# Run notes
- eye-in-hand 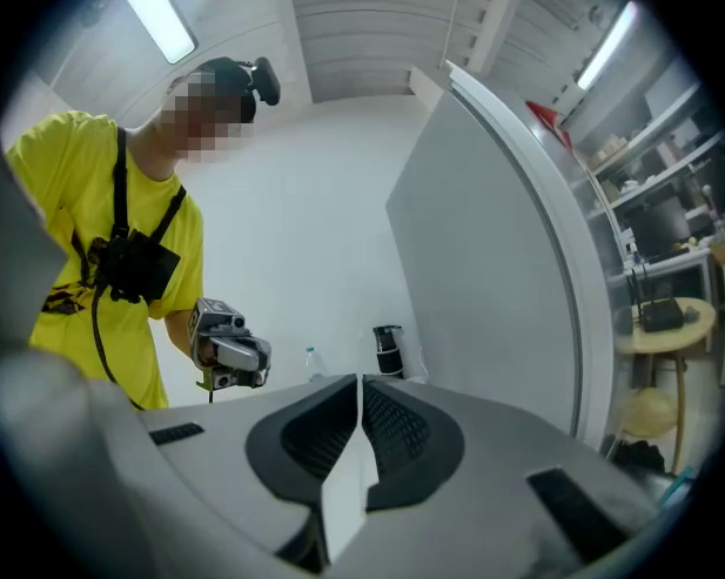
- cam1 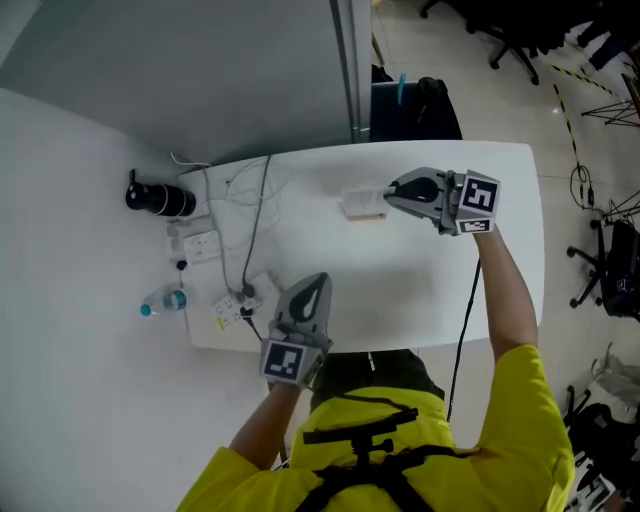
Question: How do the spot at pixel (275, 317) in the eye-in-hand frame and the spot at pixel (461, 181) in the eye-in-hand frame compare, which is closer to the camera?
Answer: the spot at pixel (461, 181) in the eye-in-hand frame

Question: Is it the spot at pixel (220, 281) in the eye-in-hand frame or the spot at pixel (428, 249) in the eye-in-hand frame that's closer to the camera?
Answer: the spot at pixel (428, 249) in the eye-in-hand frame

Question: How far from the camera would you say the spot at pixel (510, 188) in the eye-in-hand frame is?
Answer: approx. 21.9 cm

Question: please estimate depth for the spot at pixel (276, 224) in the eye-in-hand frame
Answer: approx. 81.1 cm

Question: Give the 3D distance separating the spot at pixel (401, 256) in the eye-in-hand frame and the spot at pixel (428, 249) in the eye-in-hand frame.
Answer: approx. 17.5 cm

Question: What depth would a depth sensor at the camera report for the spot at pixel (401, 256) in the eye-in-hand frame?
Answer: approx. 66.2 cm

